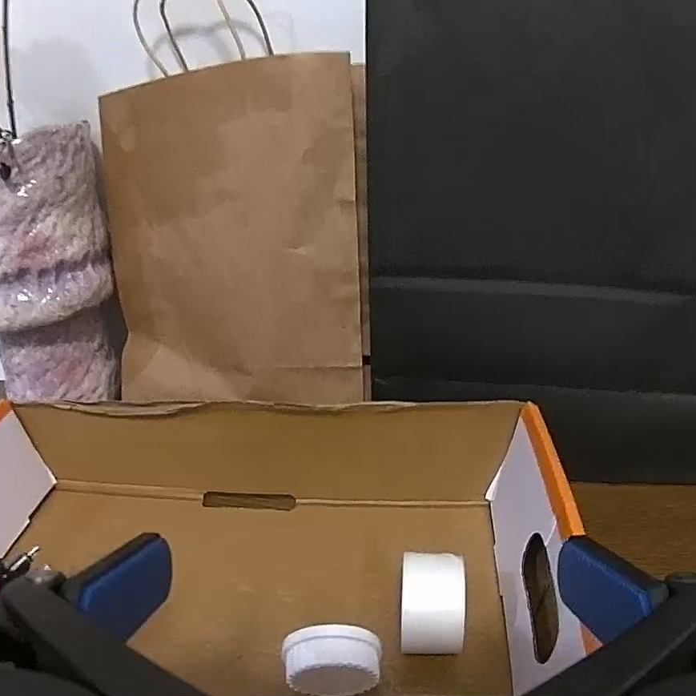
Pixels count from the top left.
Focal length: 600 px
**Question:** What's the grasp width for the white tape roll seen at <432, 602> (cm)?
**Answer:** 2.8 cm

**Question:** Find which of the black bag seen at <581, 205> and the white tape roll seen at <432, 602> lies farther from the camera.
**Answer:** The black bag

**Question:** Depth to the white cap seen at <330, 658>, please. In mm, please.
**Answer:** 214 mm

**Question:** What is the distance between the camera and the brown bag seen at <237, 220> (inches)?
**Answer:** 15.3 in

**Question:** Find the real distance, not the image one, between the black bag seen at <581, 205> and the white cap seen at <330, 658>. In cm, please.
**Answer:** 26.2 cm

